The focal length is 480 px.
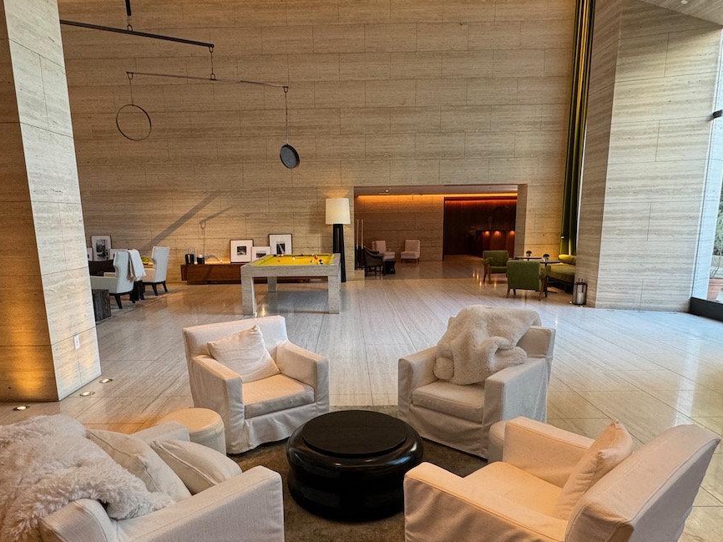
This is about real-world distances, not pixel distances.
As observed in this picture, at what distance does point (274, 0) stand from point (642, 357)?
10070 millimetres

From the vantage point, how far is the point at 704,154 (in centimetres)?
788

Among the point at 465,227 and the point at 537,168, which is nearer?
the point at 537,168

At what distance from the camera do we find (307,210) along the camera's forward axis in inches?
448

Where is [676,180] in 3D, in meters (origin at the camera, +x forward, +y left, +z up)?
(7.92, -4.86, 1.33)

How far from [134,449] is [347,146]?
10.2 metres

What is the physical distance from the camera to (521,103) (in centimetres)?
1123

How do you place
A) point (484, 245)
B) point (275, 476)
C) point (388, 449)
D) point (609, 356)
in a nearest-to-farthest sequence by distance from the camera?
point (275, 476) < point (388, 449) < point (609, 356) < point (484, 245)

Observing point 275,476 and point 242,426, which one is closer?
point 275,476

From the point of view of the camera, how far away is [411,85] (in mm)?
11174

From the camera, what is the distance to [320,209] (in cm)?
1141

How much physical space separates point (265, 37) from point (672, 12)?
752cm

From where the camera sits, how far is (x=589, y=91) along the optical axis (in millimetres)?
8635

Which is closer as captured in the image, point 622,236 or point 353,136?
point 622,236

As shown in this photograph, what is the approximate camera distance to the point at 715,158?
7.86m

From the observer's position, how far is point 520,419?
2.25 meters

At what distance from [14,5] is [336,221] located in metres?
7.41

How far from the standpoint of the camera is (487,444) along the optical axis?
2.84 metres

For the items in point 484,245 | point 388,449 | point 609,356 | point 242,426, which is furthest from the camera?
point 484,245

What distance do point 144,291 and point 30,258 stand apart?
19.0ft

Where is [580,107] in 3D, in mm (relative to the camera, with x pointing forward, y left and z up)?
(10868, -4587, 3360)

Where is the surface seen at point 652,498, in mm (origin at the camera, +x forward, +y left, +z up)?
(1335, -815, -648)

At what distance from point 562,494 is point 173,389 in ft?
12.1
